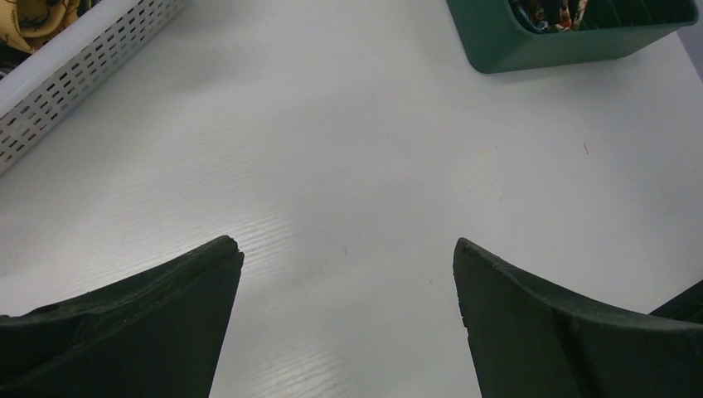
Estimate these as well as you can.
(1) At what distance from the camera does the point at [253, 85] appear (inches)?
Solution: Close to 13.5 in.
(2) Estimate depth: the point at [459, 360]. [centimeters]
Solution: It's about 34.2 cm away.
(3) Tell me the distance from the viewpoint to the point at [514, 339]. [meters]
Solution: Roughly 0.089 m from the viewpoint.
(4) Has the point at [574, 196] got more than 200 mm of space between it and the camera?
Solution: yes
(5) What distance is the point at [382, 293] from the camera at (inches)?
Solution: About 13.2 in.
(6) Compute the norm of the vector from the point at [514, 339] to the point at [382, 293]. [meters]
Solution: Somewhere around 0.251 m.
